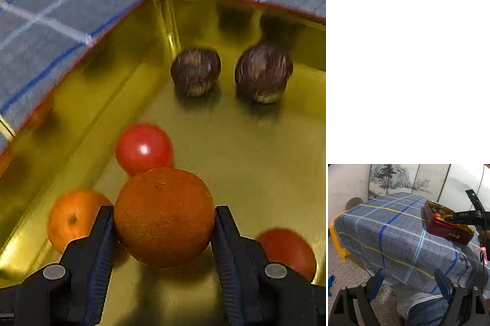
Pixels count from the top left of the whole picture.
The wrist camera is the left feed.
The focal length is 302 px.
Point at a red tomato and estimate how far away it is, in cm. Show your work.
Position in the image: (144, 149)
Edge pixels: (114, 155), (171, 141)
Span in the image = √((171 − 114)² + (155 − 141)²) = 59 px
True span ≈ 3.2 cm
Distance from the camera = focal length × true span ÷ span in the image = 302 × 3.2 ÷ 59 = 16.4 cm
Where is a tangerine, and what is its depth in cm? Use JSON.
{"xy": [164, 216], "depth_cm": 10.3}
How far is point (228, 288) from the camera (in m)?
0.083
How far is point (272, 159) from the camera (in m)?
0.172
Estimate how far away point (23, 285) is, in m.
0.068
